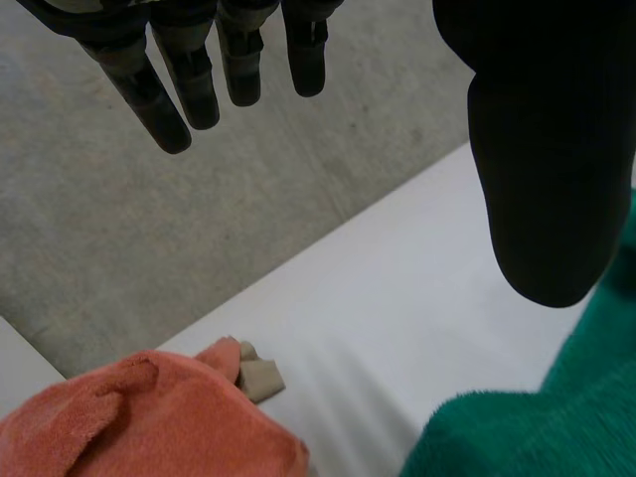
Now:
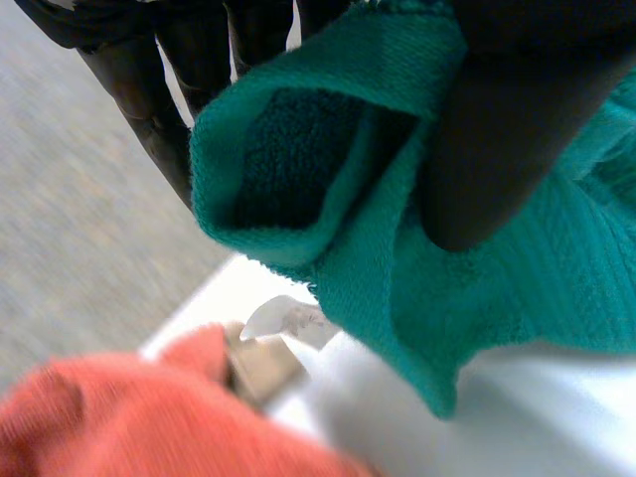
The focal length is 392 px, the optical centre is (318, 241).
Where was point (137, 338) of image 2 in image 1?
[168, 329]
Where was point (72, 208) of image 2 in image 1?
[145, 226]
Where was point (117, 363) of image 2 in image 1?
[181, 359]
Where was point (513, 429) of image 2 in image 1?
[376, 442]
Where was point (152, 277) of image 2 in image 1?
[190, 286]
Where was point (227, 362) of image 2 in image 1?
[239, 370]
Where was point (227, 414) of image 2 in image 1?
[238, 402]
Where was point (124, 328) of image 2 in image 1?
[161, 319]
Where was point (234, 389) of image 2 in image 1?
[240, 388]
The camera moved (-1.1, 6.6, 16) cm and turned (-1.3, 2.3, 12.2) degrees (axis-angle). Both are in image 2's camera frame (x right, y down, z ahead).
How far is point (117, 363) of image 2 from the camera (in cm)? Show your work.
Match in image 1: (181, 359)
Lens distortion: small
With the camera's turn undone = (181, 359) rotated by (1.3, -2.3, -12.2) degrees = (192, 379)
Parallax in x = 192 - 117 = 75 px
Pixels from centre = 192 - 318 = -126 px
Depth = (focal length * move right - pixels from centre * move ahead) / parallax = (392 * (-1.1) - (-126) * 16) / 75 = (-431.2 - (-2016)) / 75 = 1584.8 / 75 = 21.1 cm
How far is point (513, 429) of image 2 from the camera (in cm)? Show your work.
Match in image 1: (376, 442)
Lens distortion: small
With the camera's turn undone = (376, 442) rotated by (1.3, -2.3, -12.2) degrees = (399, 415)
Parallax in x = 399 - 513 = -114 px
Pixels from centre = 399 - 318 = 81 px
Depth = (focal length * move right - pixels from centre * move ahead) / parallax = (392 * (-1.1) - 81 * 16) / (-114) = (-431.2 - 1296) / (-114) = -1727.2 / (-114) = 15.2 cm
